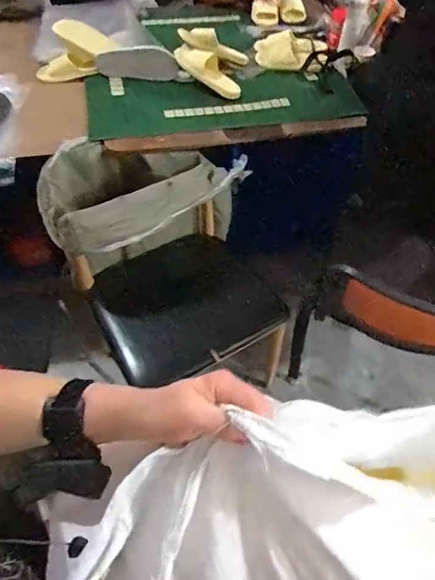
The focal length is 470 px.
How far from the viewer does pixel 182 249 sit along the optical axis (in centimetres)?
159.7

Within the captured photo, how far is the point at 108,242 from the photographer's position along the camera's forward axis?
1.278m

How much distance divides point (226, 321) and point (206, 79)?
87.3cm

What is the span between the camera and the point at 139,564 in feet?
1.434

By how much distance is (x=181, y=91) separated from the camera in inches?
70.20

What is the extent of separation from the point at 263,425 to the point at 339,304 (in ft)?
3.710

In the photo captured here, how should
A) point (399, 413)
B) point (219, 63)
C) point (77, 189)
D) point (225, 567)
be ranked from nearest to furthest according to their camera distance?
point (399, 413)
point (225, 567)
point (77, 189)
point (219, 63)

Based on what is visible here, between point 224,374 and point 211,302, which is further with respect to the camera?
point 211,302

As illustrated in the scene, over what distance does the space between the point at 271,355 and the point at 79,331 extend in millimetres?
626

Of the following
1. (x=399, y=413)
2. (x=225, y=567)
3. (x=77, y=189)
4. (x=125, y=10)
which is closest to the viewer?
(x=399, y=413)

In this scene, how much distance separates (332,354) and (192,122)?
3.442ft

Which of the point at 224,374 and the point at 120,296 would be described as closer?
the point at 224,374

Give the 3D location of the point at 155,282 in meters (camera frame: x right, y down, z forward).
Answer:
(-0.207, -0.026, 1.596)

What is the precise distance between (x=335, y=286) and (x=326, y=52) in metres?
1.001

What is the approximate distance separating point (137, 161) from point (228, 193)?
1.038 ft

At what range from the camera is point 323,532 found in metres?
0.419

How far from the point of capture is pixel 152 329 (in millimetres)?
1600

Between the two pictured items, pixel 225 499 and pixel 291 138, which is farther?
pixel 291 138

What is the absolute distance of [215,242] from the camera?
1.626 m

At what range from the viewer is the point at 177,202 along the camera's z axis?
1299 millimetres

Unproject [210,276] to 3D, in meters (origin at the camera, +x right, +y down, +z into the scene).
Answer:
(-0.022, -0.047, 1.621)

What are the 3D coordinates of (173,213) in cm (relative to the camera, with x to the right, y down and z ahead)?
(-12.1, -21.2, 130.4)

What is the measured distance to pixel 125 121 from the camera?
1769 millimetres
